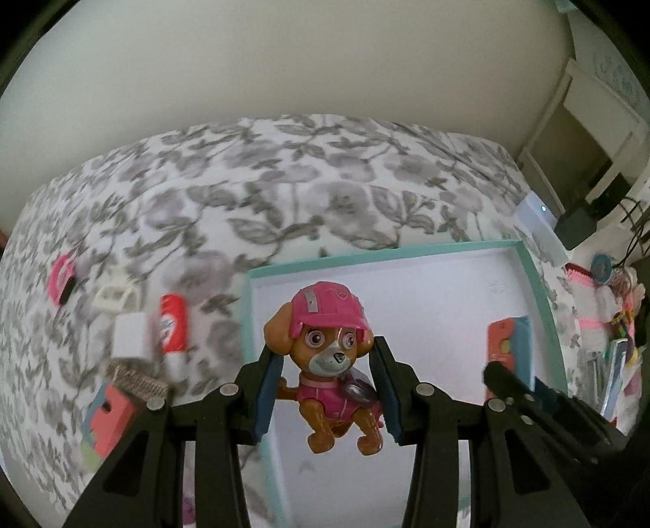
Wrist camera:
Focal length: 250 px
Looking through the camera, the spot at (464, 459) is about 150 millimetres away.
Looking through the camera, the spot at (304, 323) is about 92 millimetres away.
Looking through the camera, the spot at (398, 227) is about 248 millimetres away.
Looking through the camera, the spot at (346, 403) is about 96 millimetres away.
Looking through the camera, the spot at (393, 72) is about 287 millimetres away.
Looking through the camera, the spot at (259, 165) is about 278 millimetres away.
